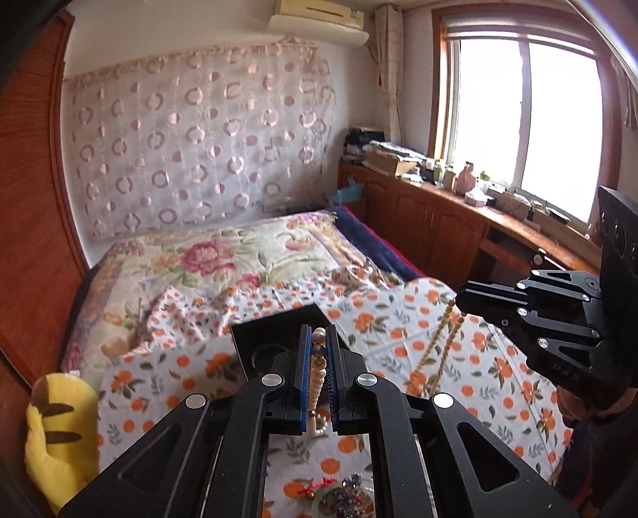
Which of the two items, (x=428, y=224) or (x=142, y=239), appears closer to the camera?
(x=142, y=239)

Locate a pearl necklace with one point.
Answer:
(319, 375)

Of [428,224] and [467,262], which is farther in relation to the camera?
[428,224]

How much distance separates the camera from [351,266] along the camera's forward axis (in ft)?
3.095

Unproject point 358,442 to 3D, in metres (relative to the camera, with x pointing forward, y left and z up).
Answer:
(0.229, -0.045, -0.197)

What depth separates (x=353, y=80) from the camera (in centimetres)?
175.9

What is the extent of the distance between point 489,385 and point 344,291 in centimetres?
62.0

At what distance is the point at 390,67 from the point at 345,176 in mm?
1146

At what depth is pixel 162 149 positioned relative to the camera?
1.418m

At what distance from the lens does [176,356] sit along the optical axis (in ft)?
1.015

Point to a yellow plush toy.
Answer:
(60,430)

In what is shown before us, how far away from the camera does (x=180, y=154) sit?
4.973 ft

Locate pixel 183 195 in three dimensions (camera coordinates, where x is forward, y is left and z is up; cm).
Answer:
(169.5, 109.2, 61.1)

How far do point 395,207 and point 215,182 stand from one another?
4.683 ft

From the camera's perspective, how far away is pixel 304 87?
1.636m

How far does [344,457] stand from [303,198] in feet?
7.106

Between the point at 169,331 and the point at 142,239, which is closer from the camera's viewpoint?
the point at 169,331

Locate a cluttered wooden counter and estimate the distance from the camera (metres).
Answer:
(458,210), 1.239 metres

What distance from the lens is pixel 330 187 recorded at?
2255 mm

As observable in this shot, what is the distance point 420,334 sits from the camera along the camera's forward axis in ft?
1.224
